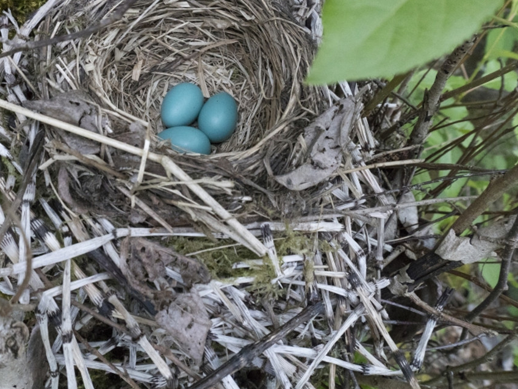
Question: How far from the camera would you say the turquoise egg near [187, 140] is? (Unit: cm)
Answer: 28.4 cm

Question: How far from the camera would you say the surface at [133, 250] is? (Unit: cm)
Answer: 20.9 cm

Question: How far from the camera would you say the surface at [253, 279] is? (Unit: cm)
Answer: 21.1 cm

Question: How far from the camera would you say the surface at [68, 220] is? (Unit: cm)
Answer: 21.2 cm

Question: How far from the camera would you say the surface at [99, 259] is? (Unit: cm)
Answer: 20.7 cm

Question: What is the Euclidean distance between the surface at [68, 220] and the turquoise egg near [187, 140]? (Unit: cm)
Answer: 8.9 cm

